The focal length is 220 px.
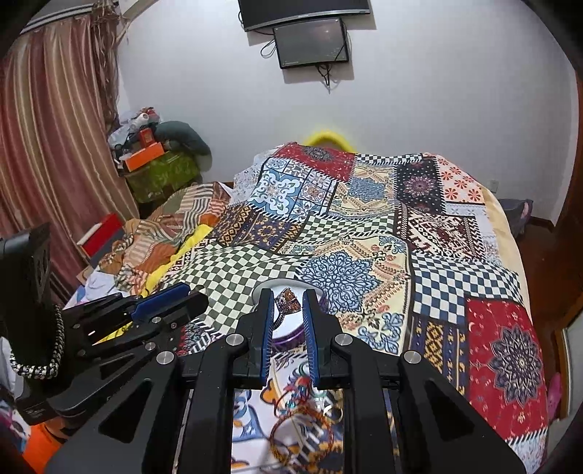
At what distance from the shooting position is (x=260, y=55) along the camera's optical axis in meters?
1.021

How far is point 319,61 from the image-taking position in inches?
36.23

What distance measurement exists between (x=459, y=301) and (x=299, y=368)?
0.225 meters

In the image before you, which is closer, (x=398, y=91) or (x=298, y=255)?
(x=298, y=255)

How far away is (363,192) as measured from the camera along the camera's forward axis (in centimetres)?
59.1

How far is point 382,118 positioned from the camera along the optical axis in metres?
1.084

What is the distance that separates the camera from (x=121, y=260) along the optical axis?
715 mm

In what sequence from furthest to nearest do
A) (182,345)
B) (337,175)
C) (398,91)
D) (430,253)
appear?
(398,91) → (337,175) → (430,253) → (182,345)

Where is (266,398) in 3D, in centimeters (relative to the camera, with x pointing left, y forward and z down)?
(1.7, 18.2, 15.5)

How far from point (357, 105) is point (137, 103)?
6.008 ft

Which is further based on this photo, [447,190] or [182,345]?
[447,190]

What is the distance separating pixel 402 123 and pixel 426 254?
43.69 inches

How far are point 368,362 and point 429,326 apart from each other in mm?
215

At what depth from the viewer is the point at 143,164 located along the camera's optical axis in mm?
1242

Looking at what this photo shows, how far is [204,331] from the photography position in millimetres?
295

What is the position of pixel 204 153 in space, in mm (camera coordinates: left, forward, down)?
(619, 1573, -676)

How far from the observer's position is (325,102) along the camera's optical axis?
113.5 centimetres
